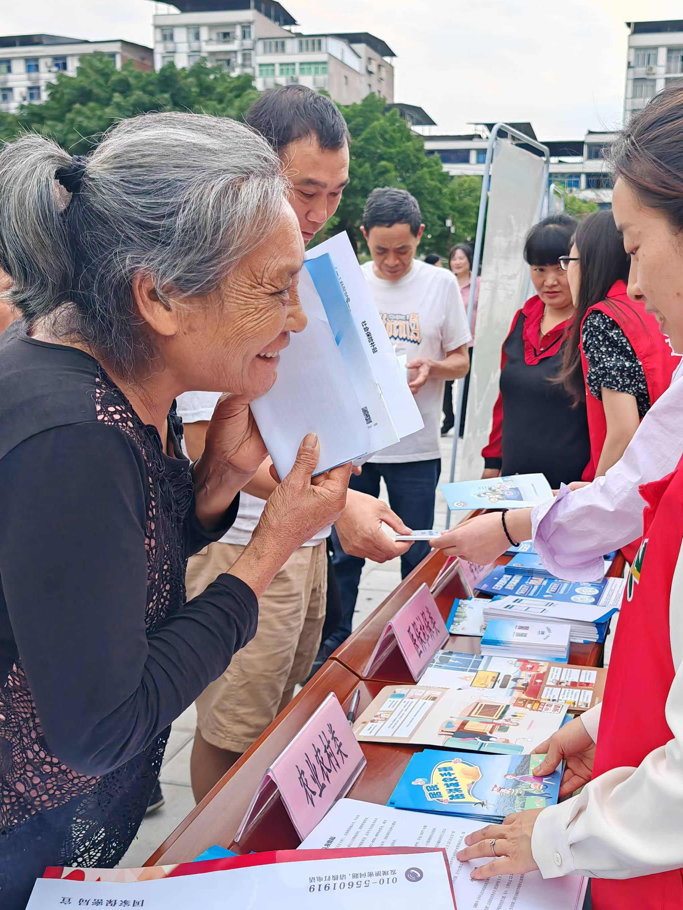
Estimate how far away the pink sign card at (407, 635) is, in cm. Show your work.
Opposite edges: (428, 588), (362, 676)
Physical size ≈ 21.7 cm
Apparent size = √((428 − 362)² + (676 − 588)²) = 110 px
Focal length ≈ 900 px
Distance from the camera = focal length × physical size / apparent size = 900 × 21.7 / 110 = 177.5 cm
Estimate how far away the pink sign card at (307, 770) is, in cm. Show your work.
Opposite edges: (346, 718), (239, 847)
Physical size ≈ 23.3 cm
Apparent size = √((346 − 239)² + (847 − 718)²) = 168 px
Distance from the camera = focal length × physical size / apparent size = 900 × 23.3 / 168 = 124.8 cm
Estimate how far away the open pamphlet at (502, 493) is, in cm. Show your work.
Opposite edges: (445, 498), (551, 488)
Physical size ≈ 25.2 cm
Apparent size = √((551 − 445)² + (498 − 488)²) = 106 px
Distance from the camera = focal length × physical size / apparent size = 900 × 25.2 / 106 = 214.0 cm
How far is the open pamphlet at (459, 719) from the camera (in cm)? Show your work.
Opposite edges: (363, 711), (558, 727)
Physical size ≈ 32.7 cm
Apparent size = √((558 − 363)² + (727 − 711)²) = 196 px
Distance from the camera = focal length × physical size / apparent size = 900 × 32.7 / 196 = 150.2 cm
